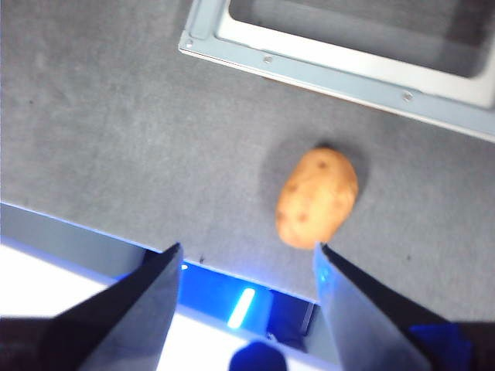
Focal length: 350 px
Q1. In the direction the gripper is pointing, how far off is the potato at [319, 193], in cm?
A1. 15.4

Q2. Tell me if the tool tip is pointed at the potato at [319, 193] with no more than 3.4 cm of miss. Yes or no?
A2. No

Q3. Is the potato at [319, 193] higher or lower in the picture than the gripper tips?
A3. Higher

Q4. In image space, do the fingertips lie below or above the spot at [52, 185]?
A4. Below

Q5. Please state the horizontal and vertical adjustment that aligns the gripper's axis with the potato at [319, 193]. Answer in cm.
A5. 5.5 to the right, 4.1 down

